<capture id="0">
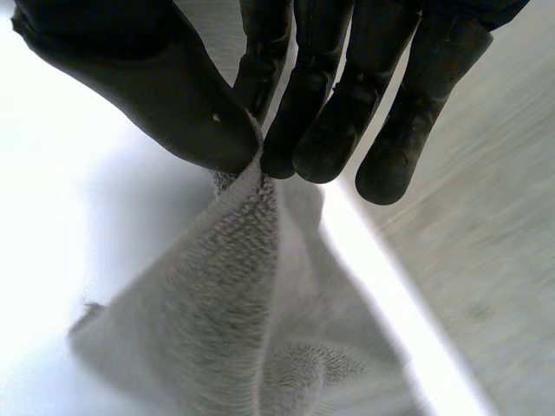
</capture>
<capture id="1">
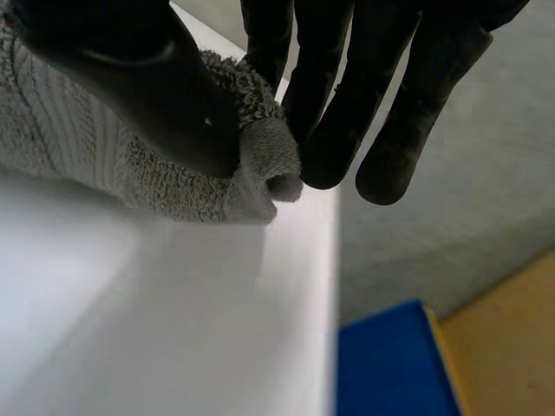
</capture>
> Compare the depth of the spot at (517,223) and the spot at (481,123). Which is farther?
the spot at (517,223)
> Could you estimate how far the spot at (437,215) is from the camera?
roughly 76.1cm
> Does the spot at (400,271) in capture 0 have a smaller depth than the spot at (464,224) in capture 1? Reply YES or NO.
YES
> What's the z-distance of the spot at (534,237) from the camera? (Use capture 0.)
roughly 49.8cm
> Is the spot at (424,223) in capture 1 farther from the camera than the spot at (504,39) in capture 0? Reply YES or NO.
YES
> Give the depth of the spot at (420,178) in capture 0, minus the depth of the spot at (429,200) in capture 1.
-11.3cm
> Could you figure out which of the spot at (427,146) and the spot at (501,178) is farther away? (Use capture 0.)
the spot at (427,146)
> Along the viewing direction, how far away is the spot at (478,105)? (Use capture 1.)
roughly 61.2cm
